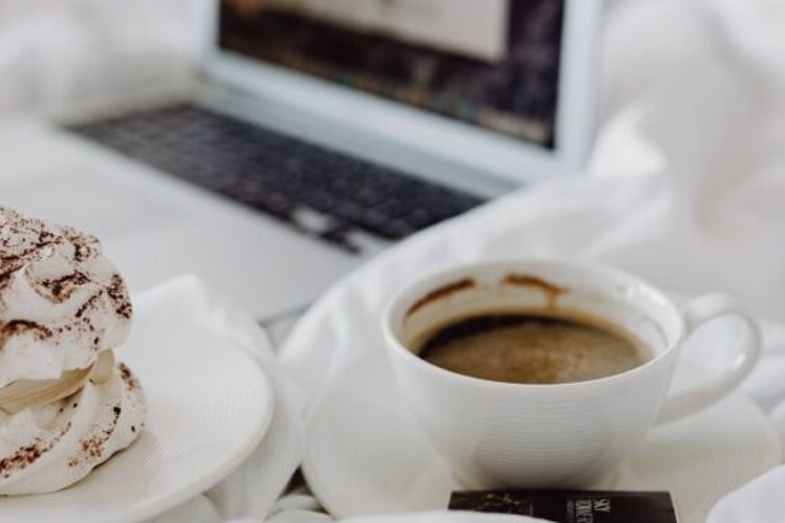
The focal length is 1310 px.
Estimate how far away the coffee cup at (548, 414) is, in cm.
49.4
